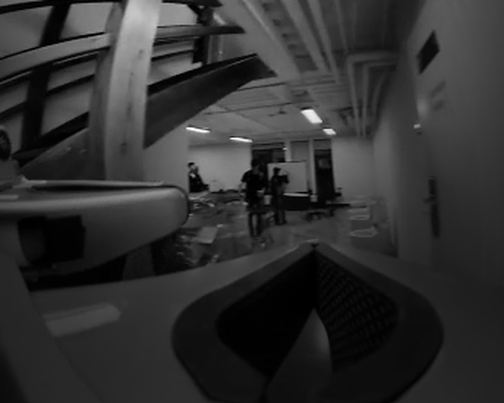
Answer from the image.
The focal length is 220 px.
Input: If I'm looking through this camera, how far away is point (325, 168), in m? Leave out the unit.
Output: 4.57
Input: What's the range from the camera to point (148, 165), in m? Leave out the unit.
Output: 2.41
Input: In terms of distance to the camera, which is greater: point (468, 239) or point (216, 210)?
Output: point (216, 210)
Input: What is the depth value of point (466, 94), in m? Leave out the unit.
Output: 0.46
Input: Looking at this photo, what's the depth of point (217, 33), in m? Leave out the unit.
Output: 1.13
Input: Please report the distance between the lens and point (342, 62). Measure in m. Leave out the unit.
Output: 2.05
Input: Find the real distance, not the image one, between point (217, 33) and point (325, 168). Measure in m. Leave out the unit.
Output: 3.92
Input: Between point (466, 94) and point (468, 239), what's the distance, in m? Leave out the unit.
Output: 0.57
